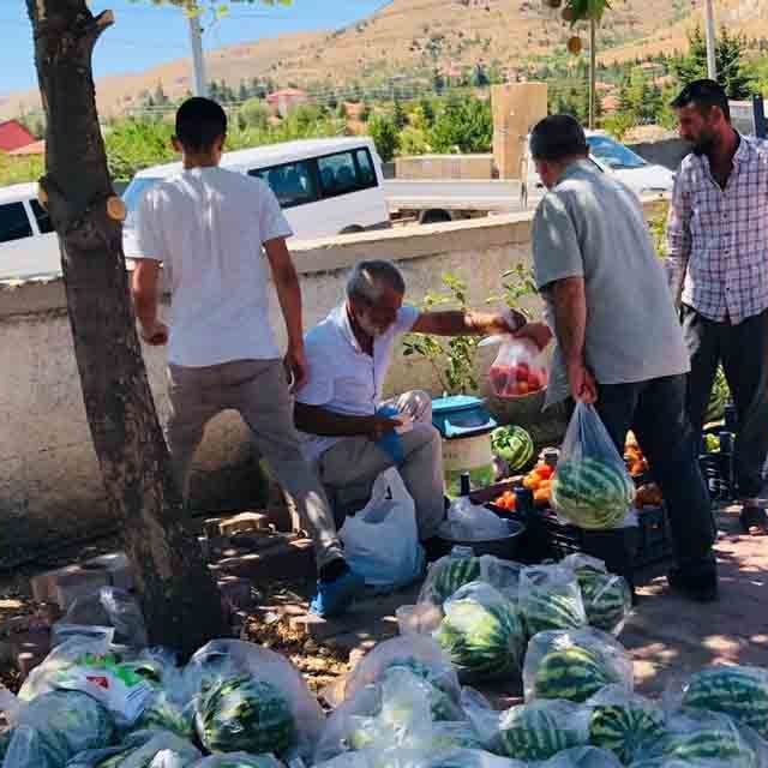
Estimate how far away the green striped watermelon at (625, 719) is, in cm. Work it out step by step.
Opposite edges: (586, 701), (652, 740)
Real size ≈ 19.5 cm
Size in the image = sqrt((652 - 586)^2 + (740 - 701)^2) = 77 px
Focal length ≈ 1280 px
Distance = focal length * real size / size in the image = 1280 * 19.5 / 77 = 324.2 cm
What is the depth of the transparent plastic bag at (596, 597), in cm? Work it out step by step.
Opposite edges: (581, 553), (619, 634)
Real size ≈ 30.6 cm
Size in the image = sqrt((619 - 581)^2 + (634 - 553)^2) = 89 px
Distance = focal length * real size / size in the image = 1280 * 30.6 / 89 = 440.1 cm
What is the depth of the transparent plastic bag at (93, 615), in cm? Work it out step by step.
Opposite edges: (54, 626), (145, 631)
Real size ≈ 31.4 cm
Size in the image = sqrt((145 - 54)^2 + (631 - 626)^2) = 91 px
Distance = focal length * real size / size in the image = 1280 * 31.4 / 91 = 441.7 cm
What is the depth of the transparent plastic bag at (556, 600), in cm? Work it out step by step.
Opposite edges: (515, 601), (584, 602)
Real size ≈ 22.0 cm
Size in the image = sqrt((584 - 515)^2 + (602 - 601)^2) = 69 px
Distance = focal length * real size / size in the image = 1280 * 22.0 / 69 = 408.1 cm
